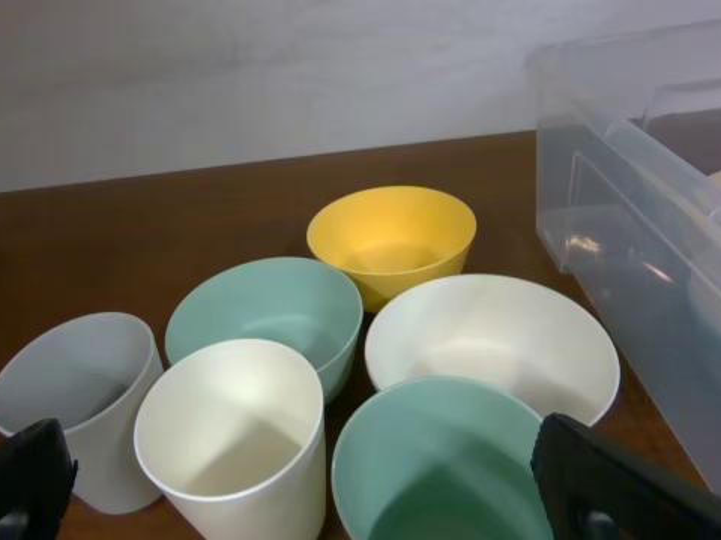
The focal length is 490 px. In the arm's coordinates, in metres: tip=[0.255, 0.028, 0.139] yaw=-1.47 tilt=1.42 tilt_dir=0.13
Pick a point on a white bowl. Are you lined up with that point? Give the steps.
White bowl: pixel (478, 327)
Where the gripper would land if it went straight down: below the picture
Offset right in the picture: about 0.084 m
Offset up in the picture: about 0.165 m
Picture right, in the arm's axes = (cos(yaw), sin(yaw)) = (cos(-1.47), sin(-1.47)) = (0.101, -0.995)
Picture up, in the arm's axes = (-sin(yaw), cos(yaw)) = (0.995, 0.101)
Move = offset right * picture right + offset up * picture up = 0.084 * (0.101, -0.995) + 0.165 * (0.995, 0.101) = (0.173, -0.067) m
Goal = tip + move = (0.255, 0.028) + (0.173, -0.067) = (0.428, -0.039) m
Distance to move = sqrt(0.173^2 + (-0.067)^2) = 0.186 m
Lined up (within 0.02 m)? 0.186 >= 0.02, so no
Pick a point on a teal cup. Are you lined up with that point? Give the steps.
Teal cup: pixel (437, 437)
Where the gripper would land if it went straight down: below the picture
Offset right in the picture: about 0.039 m
Offset up in the picture: about 0.067 m
Picture right, in the arm's axes = (cos(yaw), sin(yaw)) = (cos(-1.47), sin(-1.47)) = (0.101, -0.995)
Picture up, in the arm's axes = (-sin(yaw), cos(yaw)) = (0.995, 0.101)
Move = offset right * picture right + offset up * picture up = 0.039 * (0.101, -0.995) + 0.067 * (0.995, 0.101) = (0.071, -0.032) m
Goal = tip + move = (0.255, 0.028) + (0.071, -0.032) = (0.326, -0.004) m
Distance to move = sqrt(0.071^2 + (-0.032)^2) = 0.078 m
Lined up (within 0.02 m)? 0.078 >= 0.02, so no
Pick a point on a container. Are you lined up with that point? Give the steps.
Container: pixel (661, 99)
Where the gripper would land if it went straight down: below the picture
Offset right in the picture: about 0.250 m
Offset up in the picture: about 0.301 m
Picture right, in the arm's axes = (cos(yaw), sin(yaw)) = (cos(-1.47), sin(-1.47)) = (0.101, -0.995)
Picture up, in the arm's axes = (-sin(yaw), cos(yaw)) = (0.995, 0.101)
Move = offset right * picture right + offset up * picture up = 0.250 * (0.101, -0.995) + 0.301 * (0.995, 0.101) = (0.325, -0.218) m
Goal = tip + move = (0.255, 0.028) + (0.325, -0.218) = (0.580, -0.190) m
Distance to move = sqrt(0.325^2 + (-0.218)^2) = 0.391 m
Lined up (within 0.02 m)? 0.391 >= 0.02, so no
